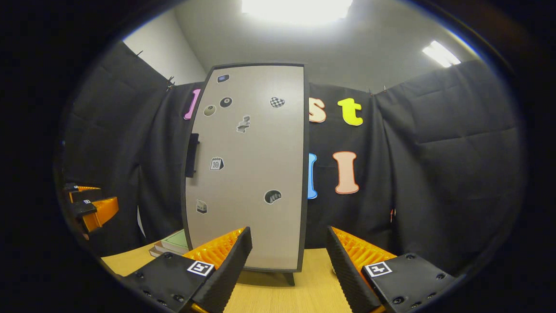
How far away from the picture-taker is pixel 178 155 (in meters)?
0.88

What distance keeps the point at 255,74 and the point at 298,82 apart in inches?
6.44

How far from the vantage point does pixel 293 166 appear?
408mm

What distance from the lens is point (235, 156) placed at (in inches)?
16.78

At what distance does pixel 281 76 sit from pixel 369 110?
84.5cm

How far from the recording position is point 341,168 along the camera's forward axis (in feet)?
2.98

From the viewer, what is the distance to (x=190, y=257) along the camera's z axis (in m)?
0.07

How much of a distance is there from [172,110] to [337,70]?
7.906 feet

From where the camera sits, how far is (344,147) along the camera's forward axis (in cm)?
93.7

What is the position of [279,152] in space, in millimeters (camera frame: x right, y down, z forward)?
(3, -11, 419)

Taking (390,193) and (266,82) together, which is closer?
(266,82)

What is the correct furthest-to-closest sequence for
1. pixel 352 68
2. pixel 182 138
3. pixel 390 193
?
pixel 352 68 > pixel 182 138 > pixel 390 193

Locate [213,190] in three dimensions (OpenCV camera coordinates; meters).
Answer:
(-0.190, 0.109, 0.411)

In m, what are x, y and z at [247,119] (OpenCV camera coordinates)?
(-0.092, -0.127, 0.446)

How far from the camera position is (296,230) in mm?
376

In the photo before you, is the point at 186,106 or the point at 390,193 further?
the point at 186,106

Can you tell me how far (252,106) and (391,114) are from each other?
886 mm

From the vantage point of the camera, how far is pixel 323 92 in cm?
104.9

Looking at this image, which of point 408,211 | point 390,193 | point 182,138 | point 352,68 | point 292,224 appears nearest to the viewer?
point 292,224

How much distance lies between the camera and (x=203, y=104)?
18.63 inches

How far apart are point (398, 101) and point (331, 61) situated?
170.5 centimetres

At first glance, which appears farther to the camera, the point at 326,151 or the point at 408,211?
the point at 326,151

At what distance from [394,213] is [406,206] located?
101 mm
